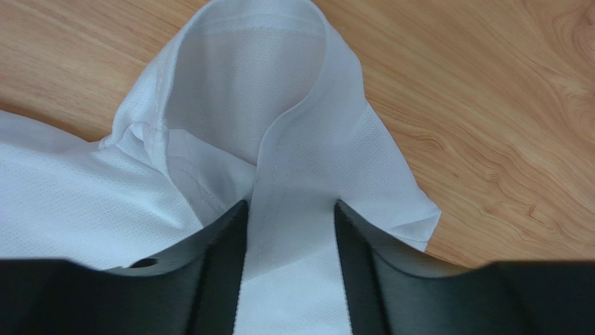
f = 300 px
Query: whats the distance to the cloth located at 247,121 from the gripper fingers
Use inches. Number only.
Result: 1.8
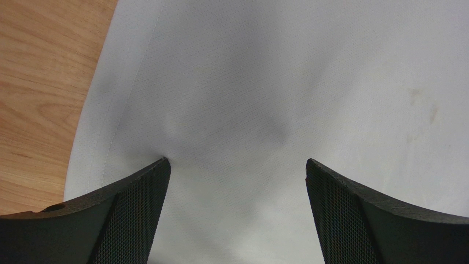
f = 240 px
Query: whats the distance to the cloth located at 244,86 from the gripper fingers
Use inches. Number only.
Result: 1.9
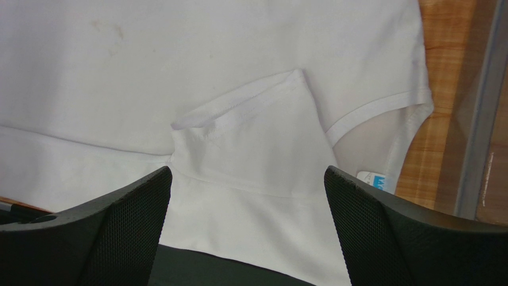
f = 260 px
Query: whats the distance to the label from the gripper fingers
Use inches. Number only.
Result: 6.4
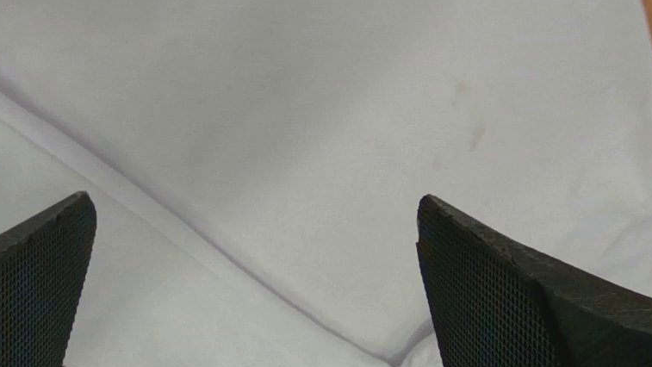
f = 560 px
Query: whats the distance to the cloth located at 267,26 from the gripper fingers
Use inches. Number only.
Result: 4.3
